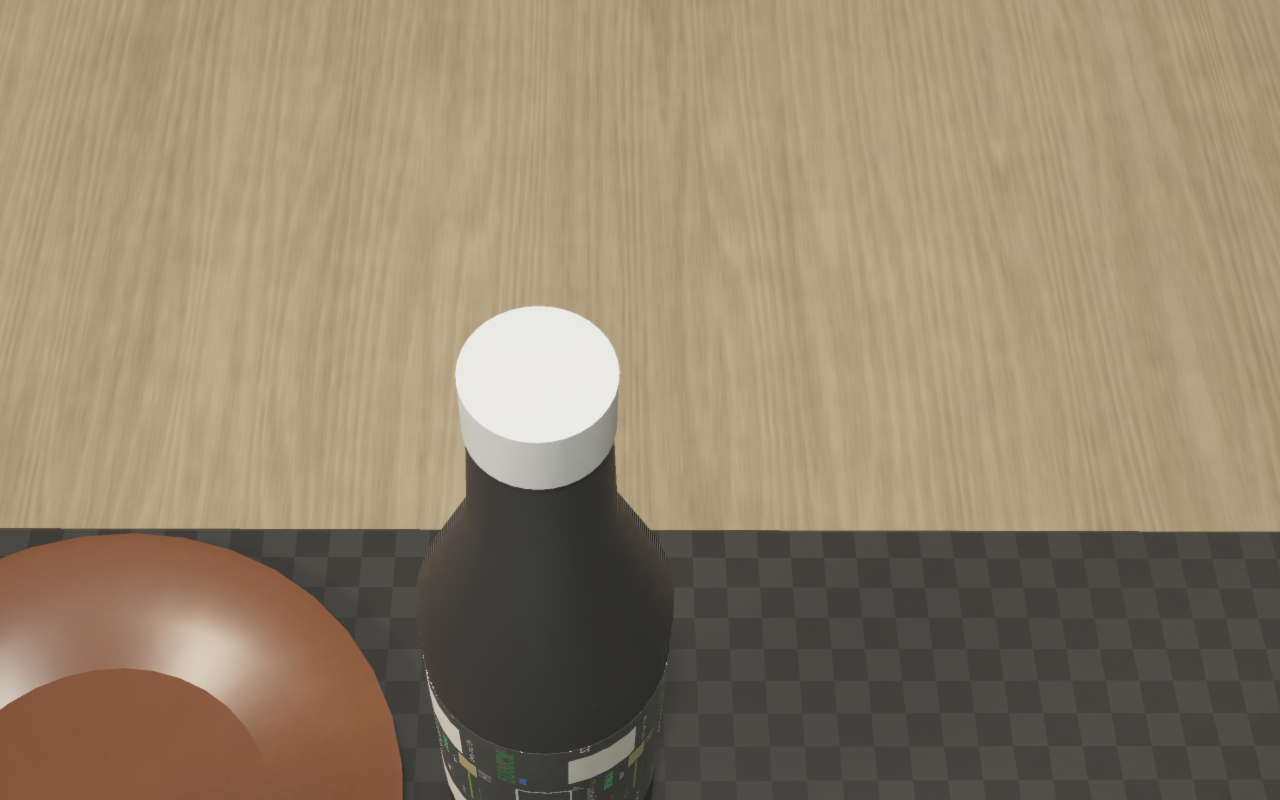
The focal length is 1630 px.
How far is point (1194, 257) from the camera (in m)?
1.744
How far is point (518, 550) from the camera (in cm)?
32.7
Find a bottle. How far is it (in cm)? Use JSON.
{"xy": [544, 579], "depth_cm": 33.6}
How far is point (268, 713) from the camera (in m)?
0.497
